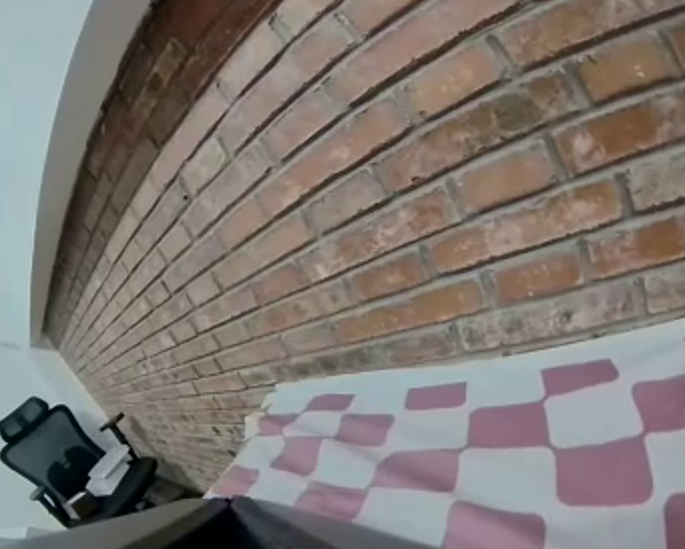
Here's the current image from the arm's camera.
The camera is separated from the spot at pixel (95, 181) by 23.2 in.
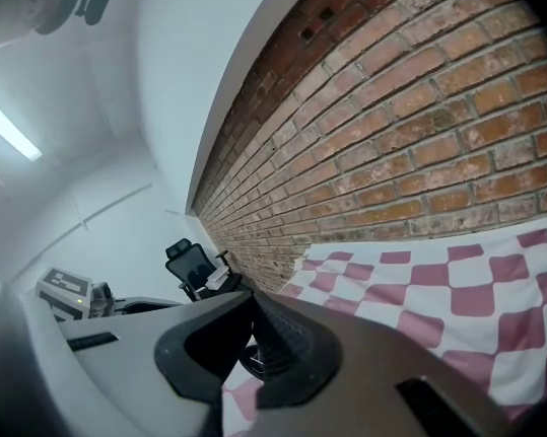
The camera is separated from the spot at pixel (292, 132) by 18.3 in.
